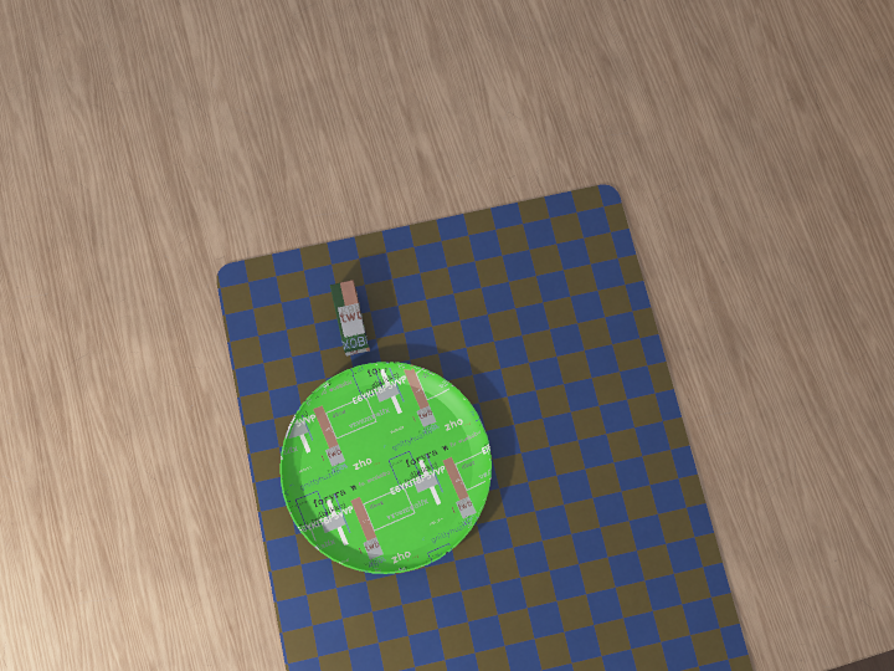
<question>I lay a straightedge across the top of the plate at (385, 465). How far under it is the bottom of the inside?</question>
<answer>About 14 mm</answer>
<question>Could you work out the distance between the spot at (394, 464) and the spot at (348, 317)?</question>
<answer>About 143 mm</answer>
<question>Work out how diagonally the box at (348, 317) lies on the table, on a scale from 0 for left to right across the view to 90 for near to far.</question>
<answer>About 77 deg</answer>
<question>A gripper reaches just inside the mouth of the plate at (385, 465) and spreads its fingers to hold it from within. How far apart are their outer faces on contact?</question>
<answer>About 191 mm</answer>
